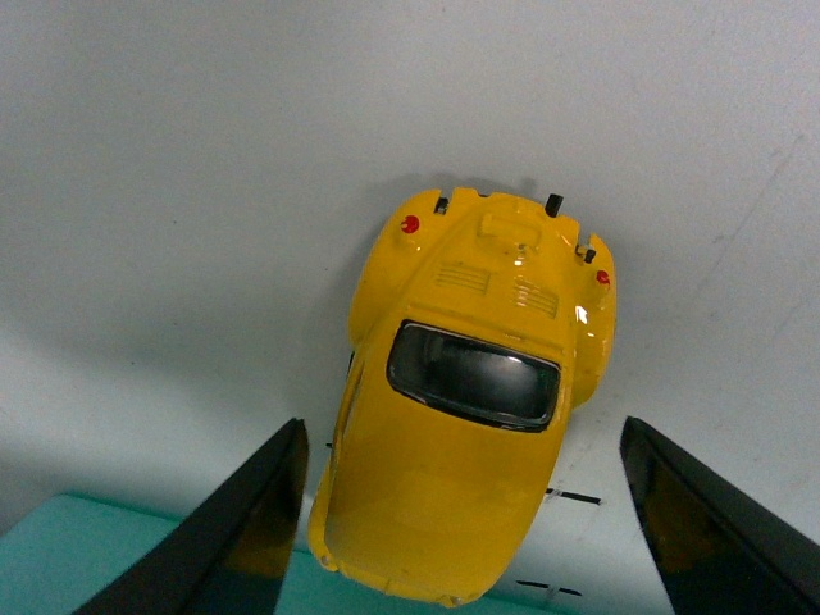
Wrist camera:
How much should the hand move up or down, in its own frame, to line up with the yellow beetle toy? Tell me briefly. Estimate: 0.017 m up.
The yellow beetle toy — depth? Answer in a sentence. It's 0.079 m away.
